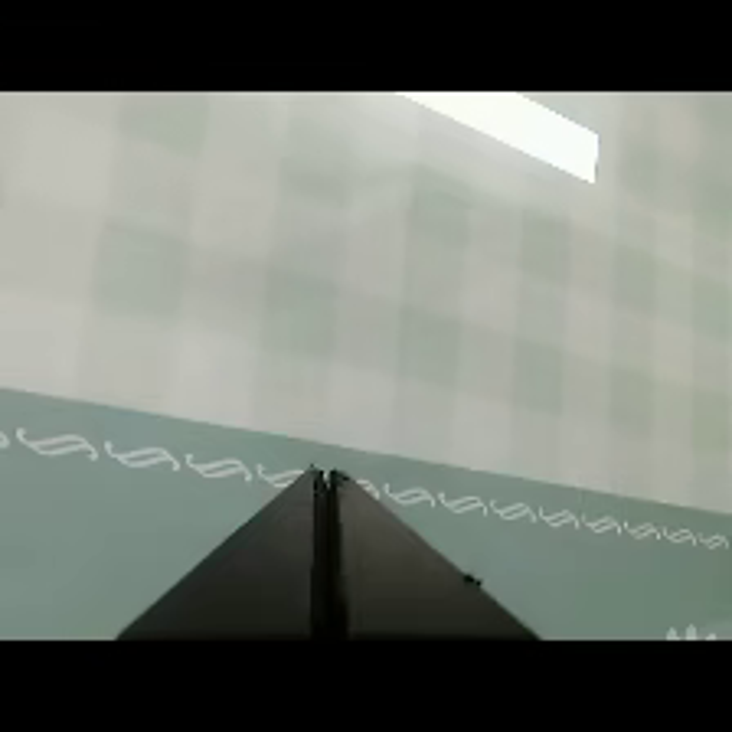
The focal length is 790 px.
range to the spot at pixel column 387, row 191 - 0.410 m.
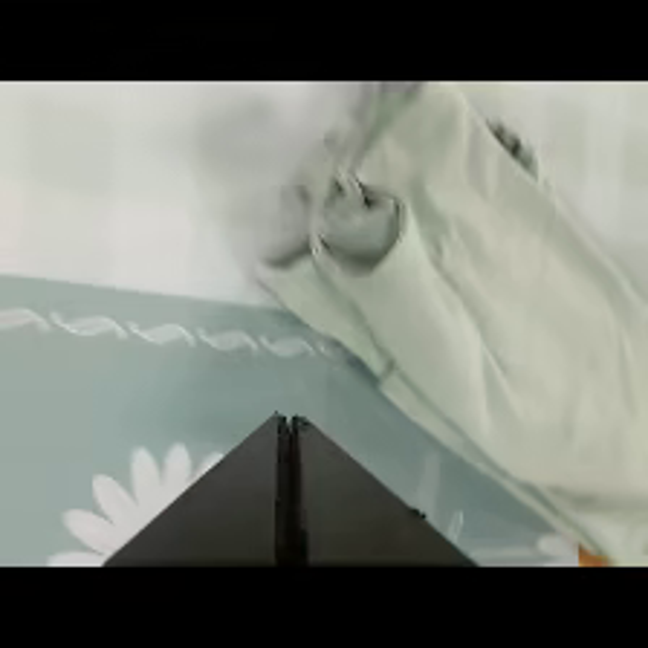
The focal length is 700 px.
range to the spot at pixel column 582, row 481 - 0.477 m.
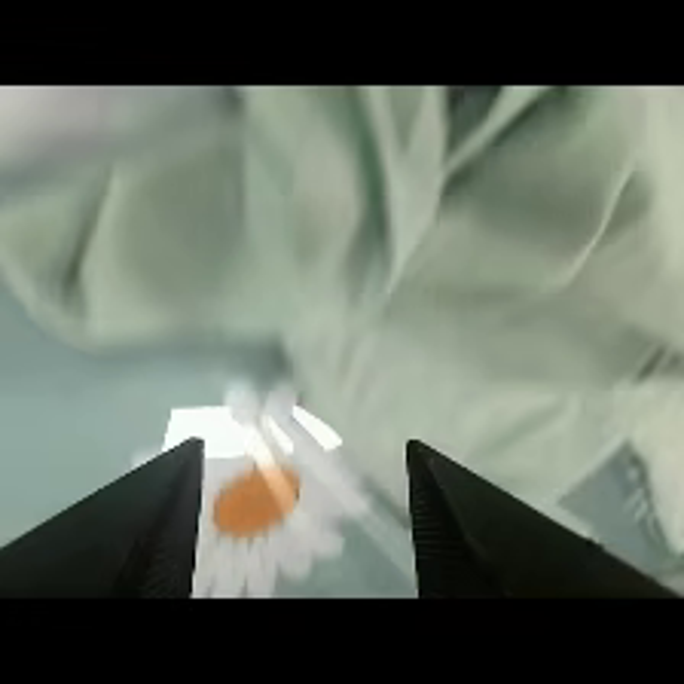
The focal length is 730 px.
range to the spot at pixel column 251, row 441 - 0.271 m.
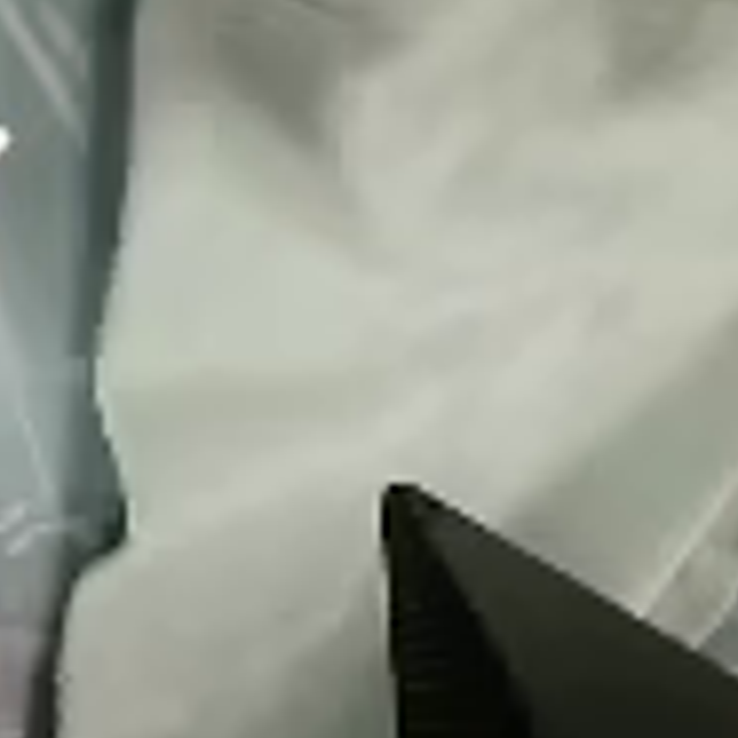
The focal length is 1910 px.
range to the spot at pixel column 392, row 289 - 0.219 m.
